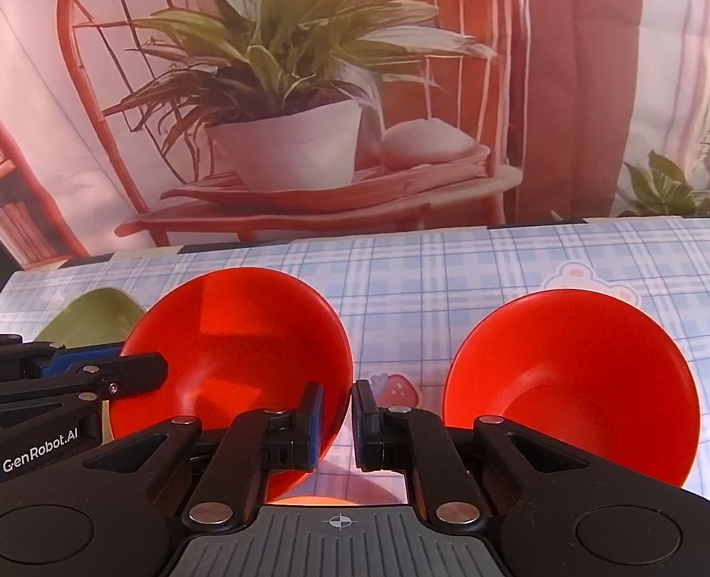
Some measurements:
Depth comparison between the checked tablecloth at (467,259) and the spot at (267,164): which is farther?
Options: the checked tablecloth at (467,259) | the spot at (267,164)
the spot at (267,164)
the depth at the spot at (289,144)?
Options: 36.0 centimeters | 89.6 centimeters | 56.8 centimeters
36.0 centimeters
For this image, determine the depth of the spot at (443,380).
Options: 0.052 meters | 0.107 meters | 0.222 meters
0.222 meters
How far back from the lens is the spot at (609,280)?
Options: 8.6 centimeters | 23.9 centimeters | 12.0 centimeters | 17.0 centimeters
23.9 centimeters
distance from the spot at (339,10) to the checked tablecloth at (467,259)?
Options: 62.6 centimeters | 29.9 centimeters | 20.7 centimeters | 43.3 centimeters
20.7 centimeters
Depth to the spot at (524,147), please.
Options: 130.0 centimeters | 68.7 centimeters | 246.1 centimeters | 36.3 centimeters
36.3 centimeters
